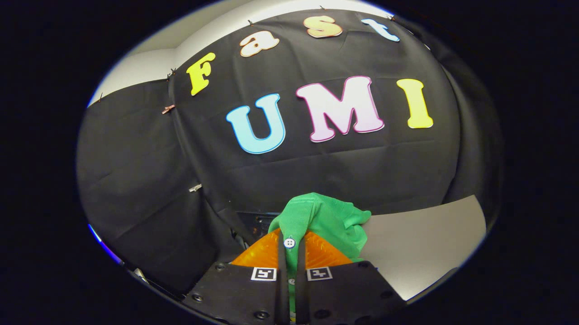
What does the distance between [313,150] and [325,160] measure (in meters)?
0.08

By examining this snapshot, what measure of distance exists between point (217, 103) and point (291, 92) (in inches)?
17.55

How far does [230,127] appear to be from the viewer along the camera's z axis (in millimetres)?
752

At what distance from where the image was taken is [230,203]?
3.312 feet

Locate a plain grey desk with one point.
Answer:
(420, 239)

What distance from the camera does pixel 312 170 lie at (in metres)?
0.75

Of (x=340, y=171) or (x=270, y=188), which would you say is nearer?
(x=340, y=171)

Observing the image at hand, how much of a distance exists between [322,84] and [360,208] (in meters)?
0.78

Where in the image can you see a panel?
(255, 221)

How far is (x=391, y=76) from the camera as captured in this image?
0.44 metres

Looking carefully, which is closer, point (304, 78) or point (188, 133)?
point (304, 78)

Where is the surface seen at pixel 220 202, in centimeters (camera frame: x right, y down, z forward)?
(-56.0, 30.3, 102.8)

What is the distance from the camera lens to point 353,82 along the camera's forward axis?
0.52 m

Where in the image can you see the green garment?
[323, 221]

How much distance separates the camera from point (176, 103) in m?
0.76

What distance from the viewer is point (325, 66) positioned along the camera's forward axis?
512 mm

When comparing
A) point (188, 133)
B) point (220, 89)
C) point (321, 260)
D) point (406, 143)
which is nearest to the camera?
point (321, 260)

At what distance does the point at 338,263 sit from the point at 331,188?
708mm

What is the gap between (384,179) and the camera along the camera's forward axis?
0.67 m

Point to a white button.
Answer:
(289,243)

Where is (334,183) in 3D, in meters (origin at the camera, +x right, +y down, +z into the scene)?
(0.214, 0.087, 0.745)
